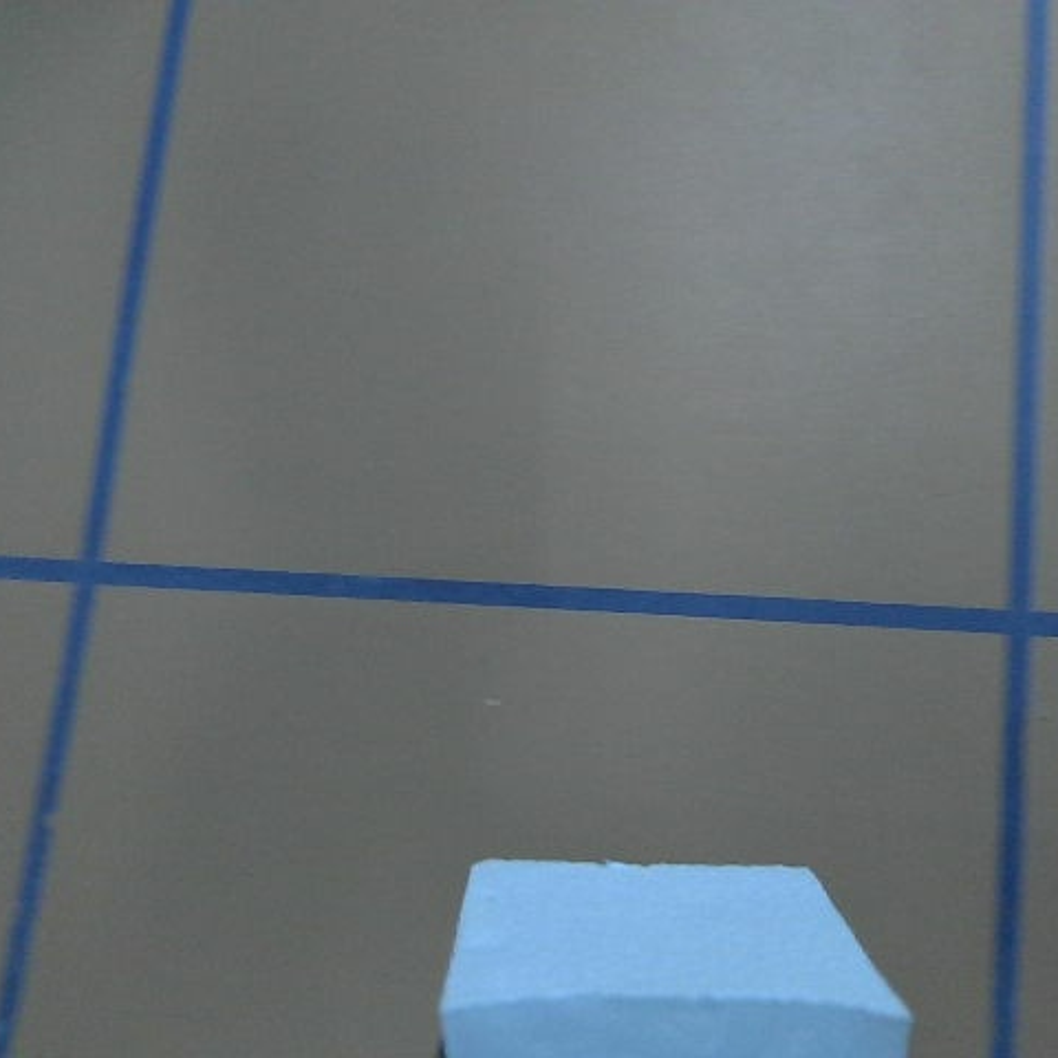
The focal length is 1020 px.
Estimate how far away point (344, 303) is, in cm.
45.3
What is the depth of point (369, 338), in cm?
45.0
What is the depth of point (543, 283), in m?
0.45
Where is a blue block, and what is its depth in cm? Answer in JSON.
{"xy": [587, 992], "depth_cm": 12.7}
